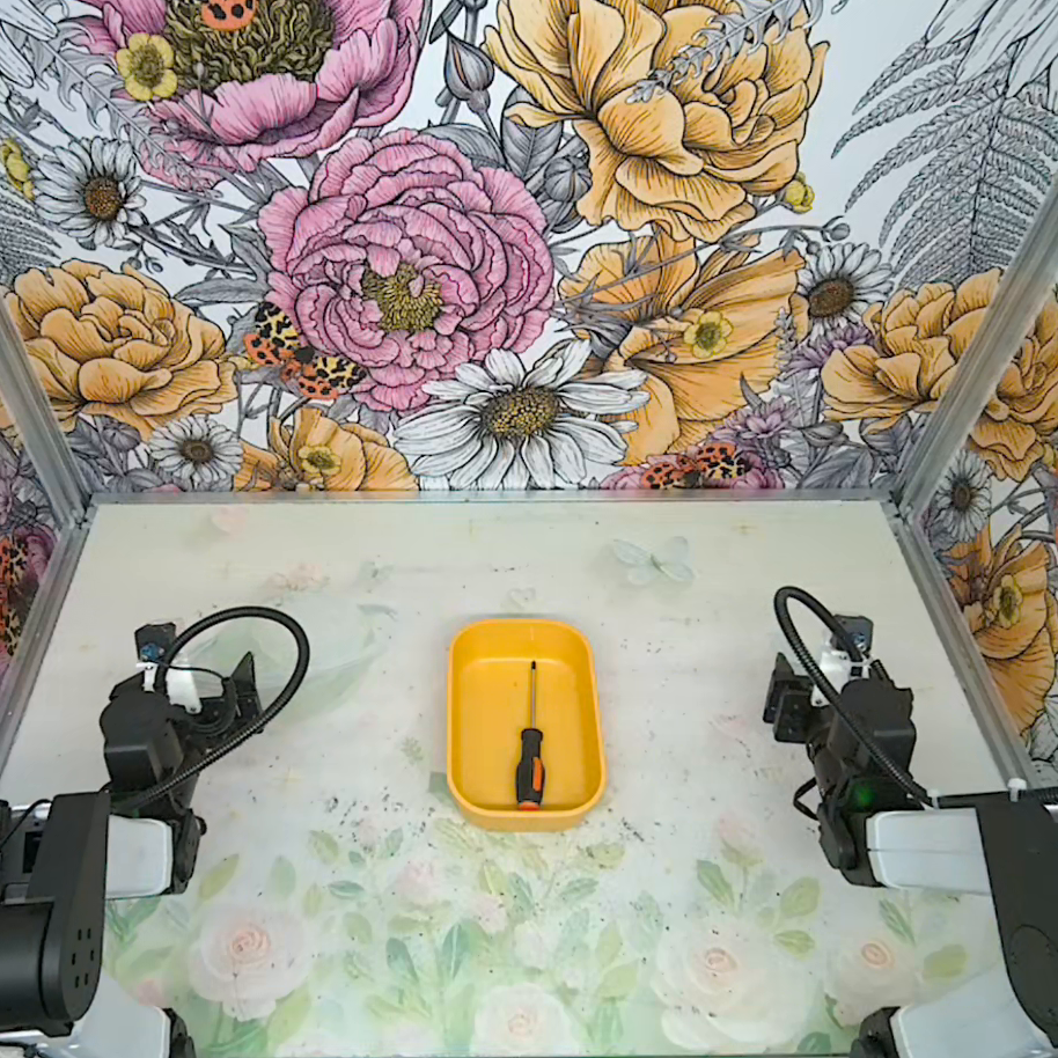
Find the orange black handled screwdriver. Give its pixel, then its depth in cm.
(530, 772), 93.1 cm
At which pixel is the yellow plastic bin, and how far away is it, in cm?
(487, 659), 103.5 cm
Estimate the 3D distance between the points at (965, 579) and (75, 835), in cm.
112.3
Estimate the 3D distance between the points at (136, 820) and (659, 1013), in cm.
50.8
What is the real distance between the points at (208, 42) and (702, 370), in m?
0.665
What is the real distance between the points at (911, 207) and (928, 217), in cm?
2.6
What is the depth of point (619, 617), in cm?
112.5
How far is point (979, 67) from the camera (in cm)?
85.8
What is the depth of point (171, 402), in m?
1.154
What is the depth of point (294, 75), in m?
0.860
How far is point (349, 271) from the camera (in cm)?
101.5
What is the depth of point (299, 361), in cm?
110.9
